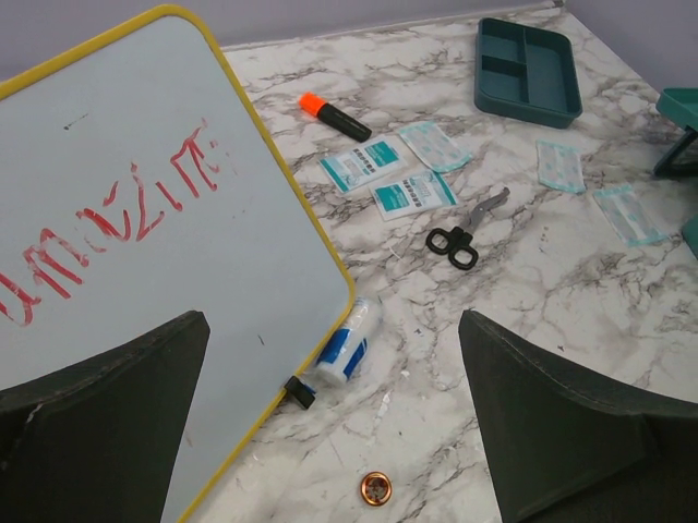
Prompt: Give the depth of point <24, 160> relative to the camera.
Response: 219 mm

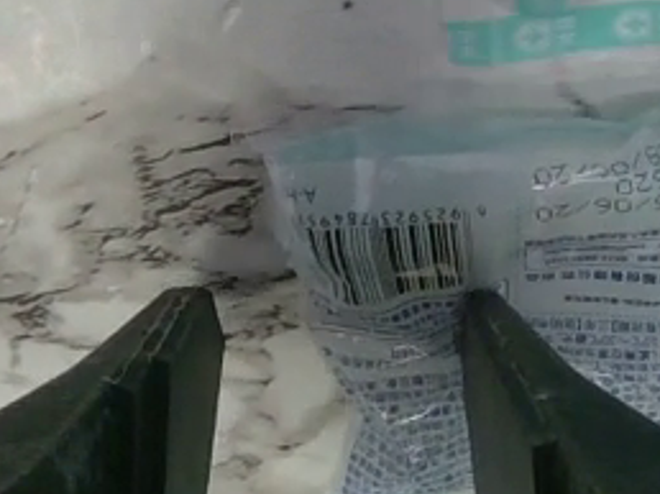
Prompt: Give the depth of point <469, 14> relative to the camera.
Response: 132 mm

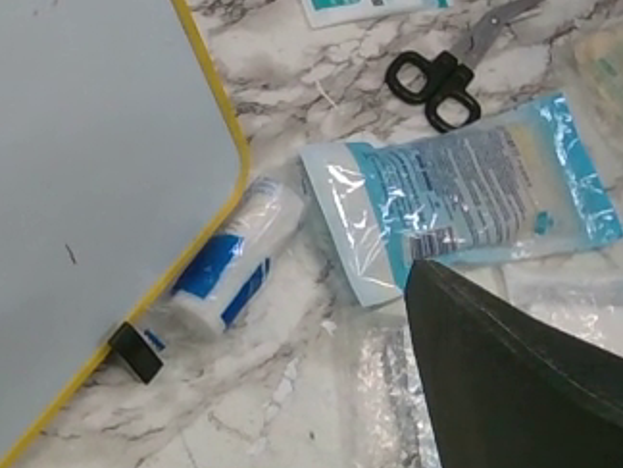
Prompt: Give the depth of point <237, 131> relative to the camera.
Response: 361 mm

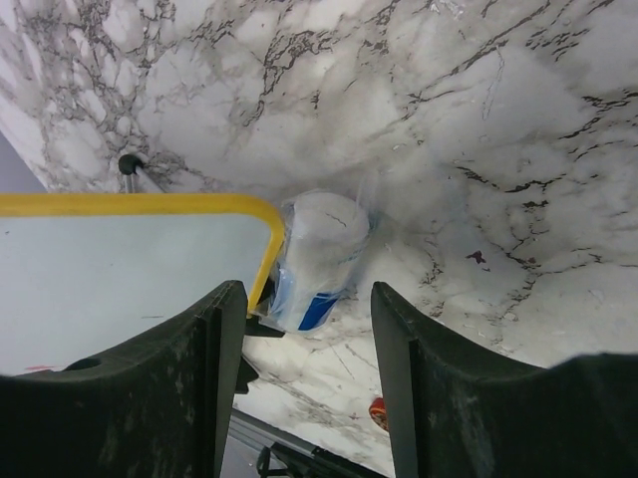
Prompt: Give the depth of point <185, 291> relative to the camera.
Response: 192 mm

